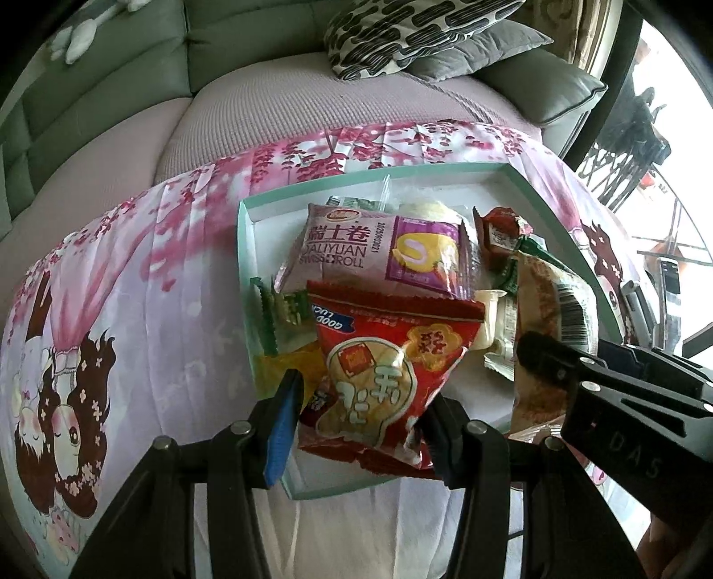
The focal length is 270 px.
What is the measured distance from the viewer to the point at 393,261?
0.130 m

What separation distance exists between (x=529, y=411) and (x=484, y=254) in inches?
5.13

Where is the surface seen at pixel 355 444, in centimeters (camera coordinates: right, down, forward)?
(0.0, 5.1, 9.3)

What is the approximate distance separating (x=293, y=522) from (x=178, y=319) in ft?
0.594

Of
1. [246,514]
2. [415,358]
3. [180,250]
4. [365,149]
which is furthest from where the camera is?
[365,149]

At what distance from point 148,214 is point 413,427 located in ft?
1.154

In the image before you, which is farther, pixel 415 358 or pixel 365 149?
pixel 365 149

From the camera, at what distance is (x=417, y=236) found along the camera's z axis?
0.439ft

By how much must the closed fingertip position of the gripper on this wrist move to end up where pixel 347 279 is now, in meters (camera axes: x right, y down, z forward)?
(-0.004, -0.048, 0.003)

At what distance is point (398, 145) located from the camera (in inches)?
11.64

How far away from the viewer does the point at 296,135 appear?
31.5 centimetres

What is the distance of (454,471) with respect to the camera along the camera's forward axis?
2.72 inches

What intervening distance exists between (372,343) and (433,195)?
0.701ft

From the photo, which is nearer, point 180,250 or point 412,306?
point 412,306

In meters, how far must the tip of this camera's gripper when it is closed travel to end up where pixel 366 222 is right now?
0.080

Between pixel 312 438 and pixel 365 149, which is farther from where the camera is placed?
pixel 365 149

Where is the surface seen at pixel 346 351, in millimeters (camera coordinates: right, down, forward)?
(-3, 17, 102)

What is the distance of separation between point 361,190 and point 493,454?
23.9 centimetres

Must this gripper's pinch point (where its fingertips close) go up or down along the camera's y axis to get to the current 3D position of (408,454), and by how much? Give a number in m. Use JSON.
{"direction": "down", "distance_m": 0.020}

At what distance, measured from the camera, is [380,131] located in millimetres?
311

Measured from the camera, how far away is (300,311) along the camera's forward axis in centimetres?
16.5

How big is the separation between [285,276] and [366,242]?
48mm

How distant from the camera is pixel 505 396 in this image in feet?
0.563

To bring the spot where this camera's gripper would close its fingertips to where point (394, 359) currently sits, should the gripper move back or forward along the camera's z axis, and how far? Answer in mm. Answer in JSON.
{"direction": "back", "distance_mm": 35}

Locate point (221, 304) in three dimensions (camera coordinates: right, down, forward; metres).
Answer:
(-0.108, -0.001, 0.202)

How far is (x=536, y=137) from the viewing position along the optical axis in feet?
1.408

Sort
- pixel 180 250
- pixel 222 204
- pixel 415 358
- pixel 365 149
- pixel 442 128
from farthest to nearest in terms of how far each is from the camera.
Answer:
pixel 442 128 → pixel 365 149 → pixel 222 204 → pixel 180 250 → pixel 415 358
